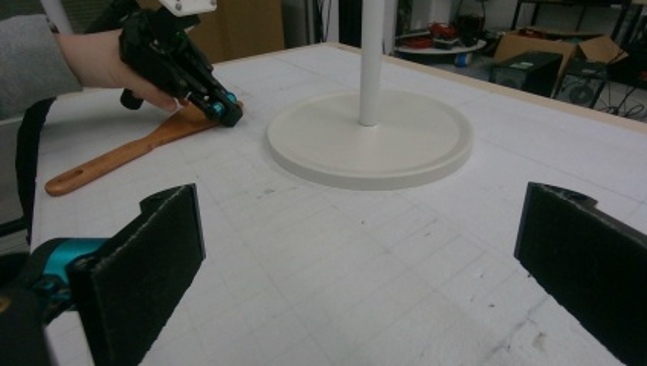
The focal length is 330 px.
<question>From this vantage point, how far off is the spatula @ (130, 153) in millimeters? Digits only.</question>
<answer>325</answer>
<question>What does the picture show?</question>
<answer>A white table with a round-based stand and a wooden utensil held by a black gripper near a person's hand, with clutter in the background.</answer>
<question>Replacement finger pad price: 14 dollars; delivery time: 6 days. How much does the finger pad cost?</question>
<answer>14 dollars</answer>
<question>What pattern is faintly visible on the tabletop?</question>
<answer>faint grid lines</answer>
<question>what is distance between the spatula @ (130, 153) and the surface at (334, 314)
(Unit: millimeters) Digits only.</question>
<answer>266</answer>
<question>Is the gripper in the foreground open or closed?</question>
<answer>The foreground gripper is open.</answer>
